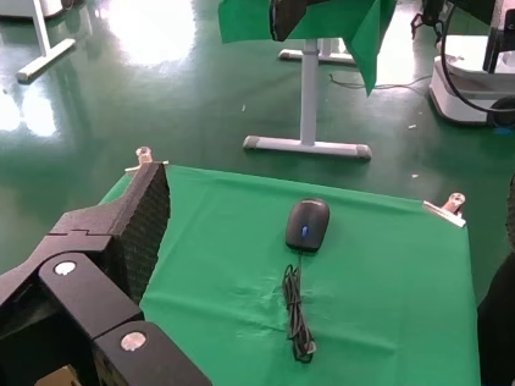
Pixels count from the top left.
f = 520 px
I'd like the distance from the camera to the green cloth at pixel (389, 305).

roughly 72 cm

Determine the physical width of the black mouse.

roughly 6 cm

